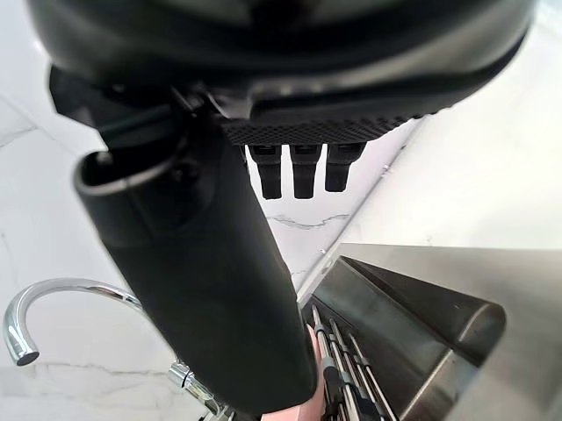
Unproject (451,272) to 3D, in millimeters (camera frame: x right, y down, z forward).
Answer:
(70, 23, 113)

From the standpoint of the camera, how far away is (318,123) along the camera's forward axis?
0.066m

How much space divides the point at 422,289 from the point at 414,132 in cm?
49.4

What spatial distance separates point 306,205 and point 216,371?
48.9 cm

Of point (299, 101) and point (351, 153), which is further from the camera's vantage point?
point (351, 153)

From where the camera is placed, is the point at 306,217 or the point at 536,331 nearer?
the point at 536,331

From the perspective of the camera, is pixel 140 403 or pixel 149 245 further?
pixel 140 403

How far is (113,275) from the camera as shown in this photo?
1.782 ft

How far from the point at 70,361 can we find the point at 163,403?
20.5cm

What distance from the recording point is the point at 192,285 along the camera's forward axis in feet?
0.186

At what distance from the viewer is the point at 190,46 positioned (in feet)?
0.136

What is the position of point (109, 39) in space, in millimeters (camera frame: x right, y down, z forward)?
(-26, -27, 40)

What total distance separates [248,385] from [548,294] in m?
0.089

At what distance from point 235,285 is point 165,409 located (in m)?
0.637

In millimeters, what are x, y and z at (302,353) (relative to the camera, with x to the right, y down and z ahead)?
(5, 40, 79)

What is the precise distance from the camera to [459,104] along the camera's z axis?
0.447m

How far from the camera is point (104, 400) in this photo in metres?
0.531

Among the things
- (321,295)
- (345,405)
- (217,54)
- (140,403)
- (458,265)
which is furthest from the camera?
(140,403)

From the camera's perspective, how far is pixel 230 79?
0.047 m

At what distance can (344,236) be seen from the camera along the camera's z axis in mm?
526

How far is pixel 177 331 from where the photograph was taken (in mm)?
63

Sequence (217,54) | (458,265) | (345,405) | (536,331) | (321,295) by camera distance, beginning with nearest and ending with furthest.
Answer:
(217,54) < (536,331) < (458,265) < (345,405) < (321,295)
